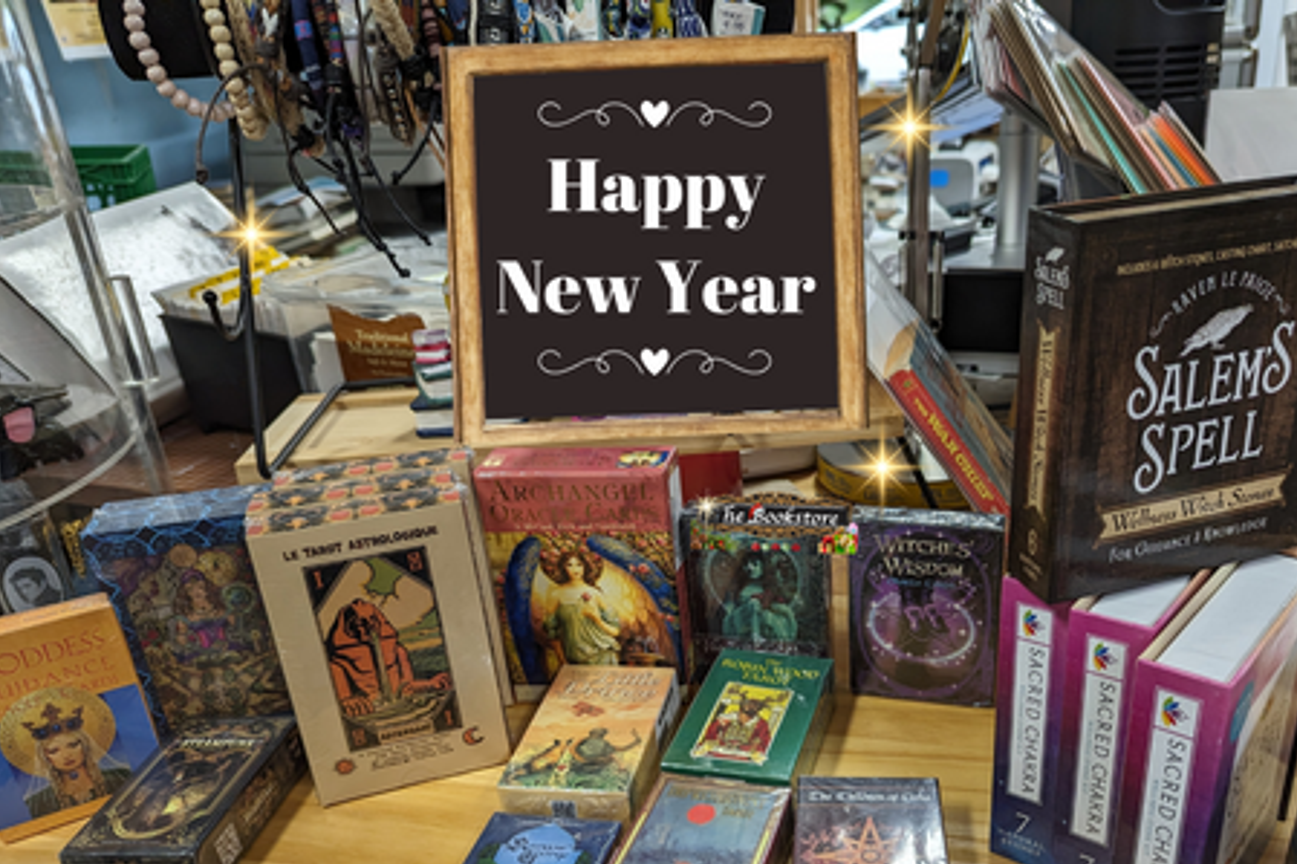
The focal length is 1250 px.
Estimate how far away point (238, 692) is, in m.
0.781
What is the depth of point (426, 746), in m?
0.770
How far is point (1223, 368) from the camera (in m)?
0.616
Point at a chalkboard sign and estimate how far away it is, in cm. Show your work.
Location: (657, 238)
Edge pixels: (454, 258), (859, 221)
Apparent size = sqrt((859 - 454)^2 + (258 - 221)^2) = 407 px
True size: about 24.0 cm
Depth = focal length * true size / apparent size = 1250 * 24.0 / 407 = 73.7 cm
